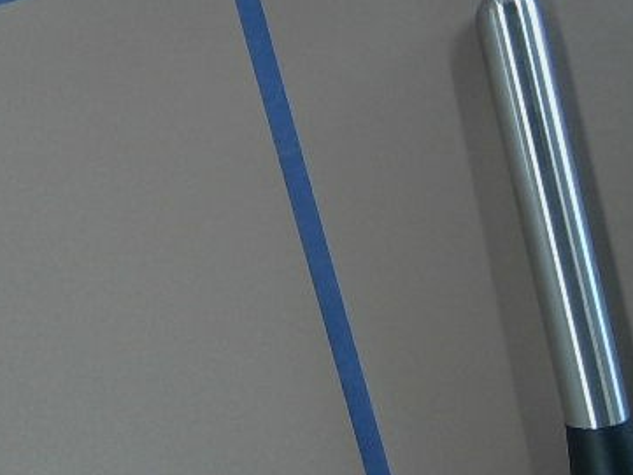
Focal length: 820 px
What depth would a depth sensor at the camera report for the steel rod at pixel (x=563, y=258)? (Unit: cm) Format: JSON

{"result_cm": 32.4}

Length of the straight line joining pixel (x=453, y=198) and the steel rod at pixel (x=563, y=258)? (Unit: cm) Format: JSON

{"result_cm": 4.9}

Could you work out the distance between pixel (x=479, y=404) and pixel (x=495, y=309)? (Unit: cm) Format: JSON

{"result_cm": 4.0}

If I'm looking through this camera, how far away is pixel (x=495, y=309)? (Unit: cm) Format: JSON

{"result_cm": 34.0}

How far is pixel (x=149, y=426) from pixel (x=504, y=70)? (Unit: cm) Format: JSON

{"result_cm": 20.4}

